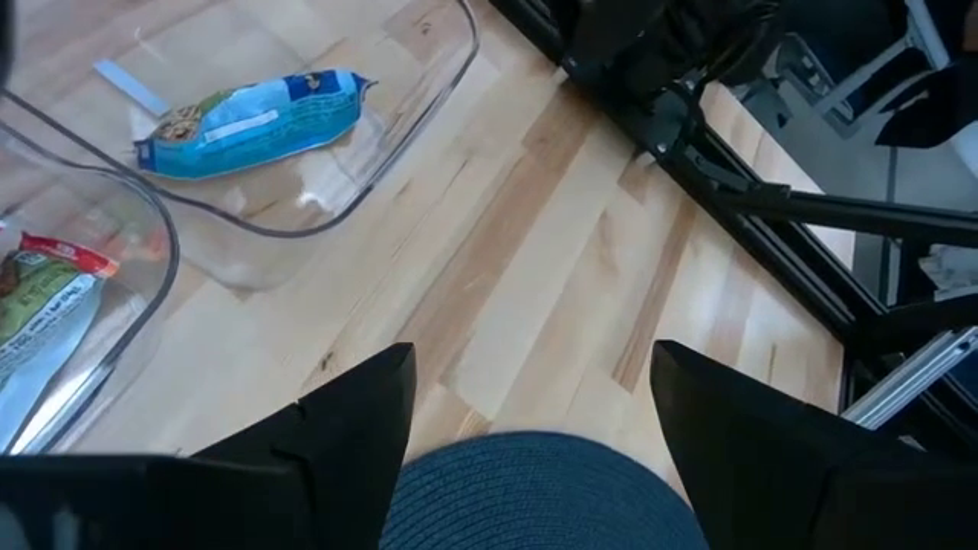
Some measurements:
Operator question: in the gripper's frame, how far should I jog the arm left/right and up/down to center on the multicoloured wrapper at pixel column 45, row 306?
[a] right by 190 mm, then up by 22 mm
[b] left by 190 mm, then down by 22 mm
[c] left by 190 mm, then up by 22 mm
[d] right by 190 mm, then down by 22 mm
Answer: b
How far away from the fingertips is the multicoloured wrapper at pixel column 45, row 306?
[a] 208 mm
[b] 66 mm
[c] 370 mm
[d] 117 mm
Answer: a
